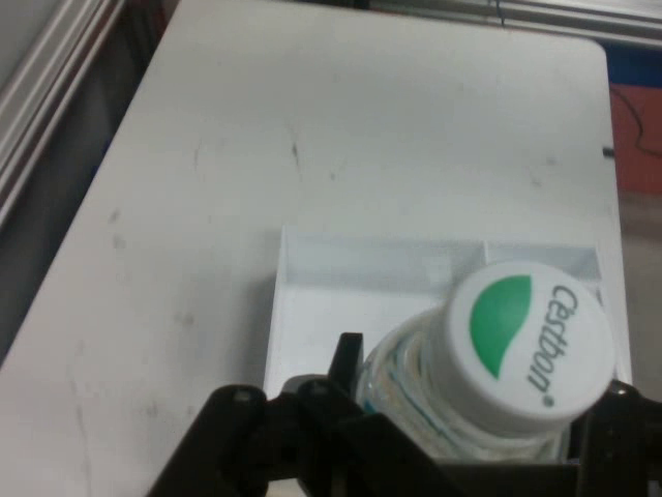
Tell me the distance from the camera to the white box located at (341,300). Looks like 63.0 centimeters.
